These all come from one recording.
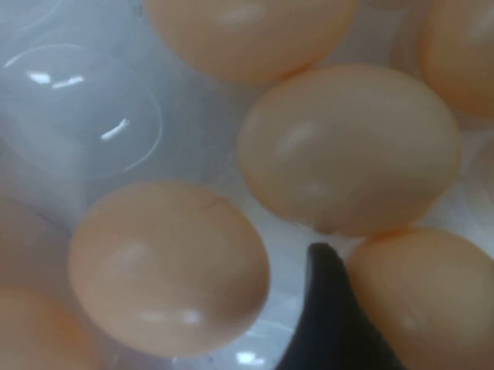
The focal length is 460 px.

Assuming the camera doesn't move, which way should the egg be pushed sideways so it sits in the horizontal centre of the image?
left
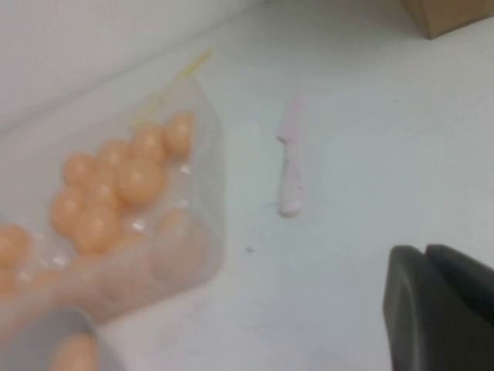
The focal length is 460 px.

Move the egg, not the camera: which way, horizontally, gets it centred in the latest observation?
right
